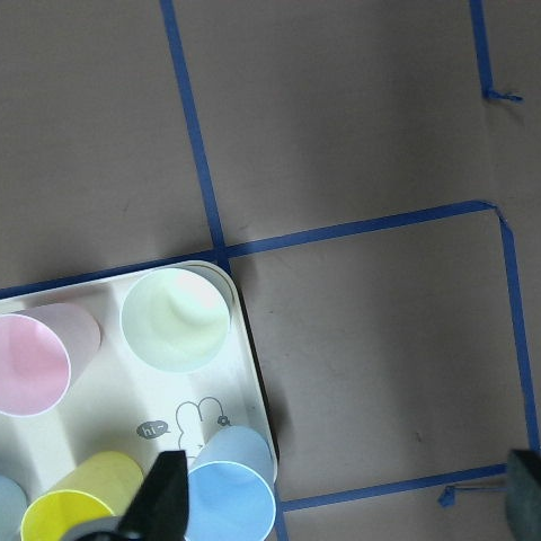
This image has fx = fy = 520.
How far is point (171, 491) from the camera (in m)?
0.128
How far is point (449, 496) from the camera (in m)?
0.472
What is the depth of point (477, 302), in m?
0.448
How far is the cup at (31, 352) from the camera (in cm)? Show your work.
Actual size ~ 7.6 cm
Edges: (22, 310), (45, 411)
Size in the image = sqrt((45 - 22)**2 + (411 - 310)**2) = 104 px
Distance from the camera = focal length * actual size / size in the image = 520 * 7.6 / 104 = 38.0 cm
